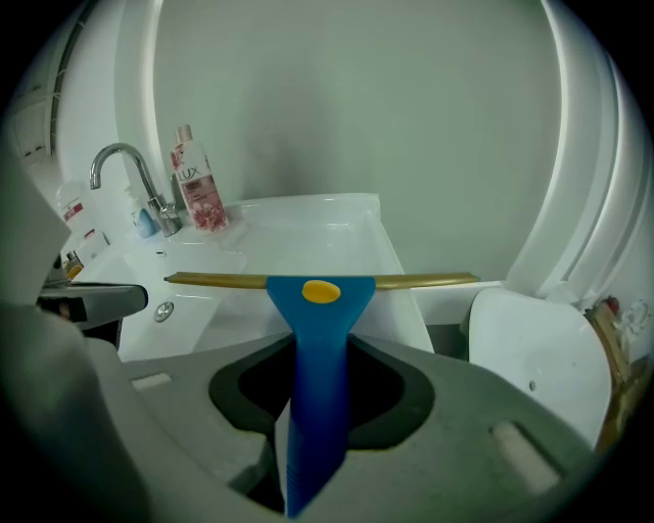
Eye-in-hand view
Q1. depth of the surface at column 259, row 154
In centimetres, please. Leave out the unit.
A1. 34.7

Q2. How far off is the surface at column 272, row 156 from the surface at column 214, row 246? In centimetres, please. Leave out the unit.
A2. 27.4

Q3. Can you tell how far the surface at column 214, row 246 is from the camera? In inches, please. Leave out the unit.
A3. 10.0

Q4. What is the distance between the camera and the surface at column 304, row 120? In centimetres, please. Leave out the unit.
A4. 28.9

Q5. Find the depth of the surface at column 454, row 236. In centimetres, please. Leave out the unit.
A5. 40.1

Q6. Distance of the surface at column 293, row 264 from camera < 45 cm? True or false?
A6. True

